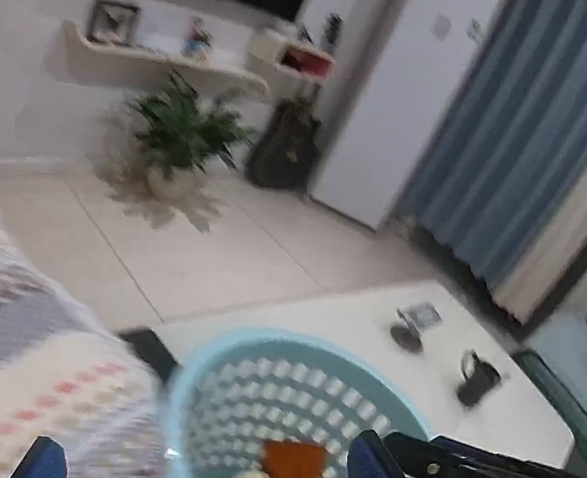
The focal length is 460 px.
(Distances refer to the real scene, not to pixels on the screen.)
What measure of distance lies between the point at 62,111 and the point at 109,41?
34.0 centimetres

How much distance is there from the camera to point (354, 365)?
44.4cm

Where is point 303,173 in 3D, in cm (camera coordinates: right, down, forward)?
(6.3, -38.4, 271.2)

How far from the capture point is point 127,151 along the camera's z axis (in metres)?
1.972

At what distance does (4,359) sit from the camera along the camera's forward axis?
18.2cm

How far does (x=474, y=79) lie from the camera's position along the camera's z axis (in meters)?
2.527

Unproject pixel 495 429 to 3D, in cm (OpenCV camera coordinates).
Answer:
(49.5, 41.5, 94.8)

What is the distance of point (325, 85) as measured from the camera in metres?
2.581

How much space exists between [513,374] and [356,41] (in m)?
2.025

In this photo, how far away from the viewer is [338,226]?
8.513ft

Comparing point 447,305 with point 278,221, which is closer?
point 447,305

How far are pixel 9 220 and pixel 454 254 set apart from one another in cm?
234.6

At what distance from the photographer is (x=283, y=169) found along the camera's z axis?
2.596 m

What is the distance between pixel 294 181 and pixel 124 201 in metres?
1.142

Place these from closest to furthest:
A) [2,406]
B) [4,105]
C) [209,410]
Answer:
[2,406] → [209,410] → [4,105]

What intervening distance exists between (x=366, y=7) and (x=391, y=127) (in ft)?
2.395

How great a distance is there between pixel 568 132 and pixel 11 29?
2.666 meters

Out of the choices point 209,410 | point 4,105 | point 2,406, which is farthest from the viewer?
point 4,105

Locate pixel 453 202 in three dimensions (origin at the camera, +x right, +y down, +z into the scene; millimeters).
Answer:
(984, -250, 2716)

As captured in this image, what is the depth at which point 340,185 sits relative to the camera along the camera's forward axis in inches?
103.72

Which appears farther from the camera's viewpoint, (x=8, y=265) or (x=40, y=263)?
(x=40, y=263)

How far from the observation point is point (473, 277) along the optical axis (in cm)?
277.7

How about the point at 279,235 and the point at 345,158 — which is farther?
the point at 345,158
